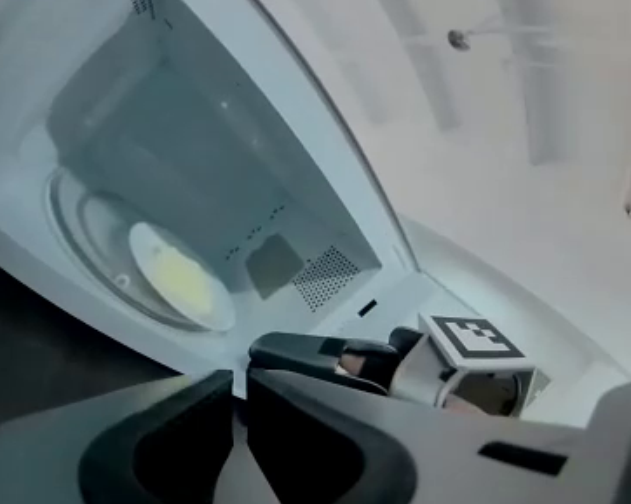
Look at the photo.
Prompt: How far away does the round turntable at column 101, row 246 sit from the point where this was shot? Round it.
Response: 18 cm

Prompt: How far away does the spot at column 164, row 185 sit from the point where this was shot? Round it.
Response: 34 cm

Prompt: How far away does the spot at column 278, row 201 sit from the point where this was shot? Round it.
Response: 44 cm

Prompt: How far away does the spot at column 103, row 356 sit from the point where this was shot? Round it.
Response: 17 cm

